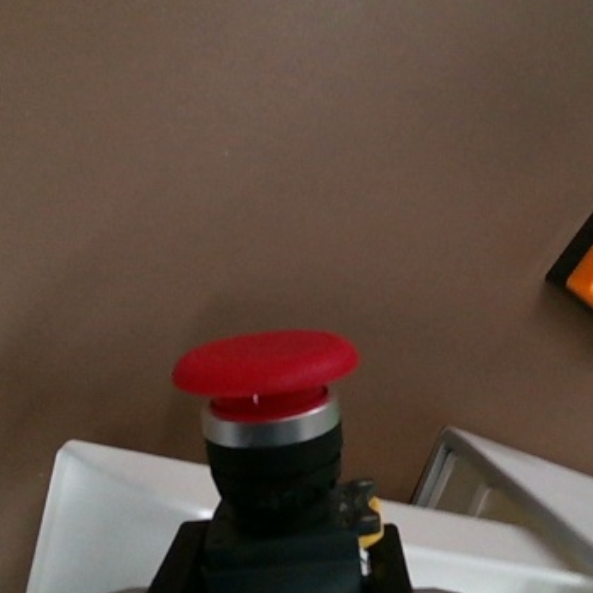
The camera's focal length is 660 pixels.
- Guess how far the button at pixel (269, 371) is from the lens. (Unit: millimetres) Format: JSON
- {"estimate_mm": 138}
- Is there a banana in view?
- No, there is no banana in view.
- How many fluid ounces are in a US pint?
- There are 16 US fluid ounces in a US pint.
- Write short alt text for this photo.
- A red mushroom-shaped push button on a black base stands in front of a white container on a brown surface.
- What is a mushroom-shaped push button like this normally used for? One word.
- Stopping
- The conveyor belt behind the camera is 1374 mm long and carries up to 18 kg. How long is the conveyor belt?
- 1374 mm
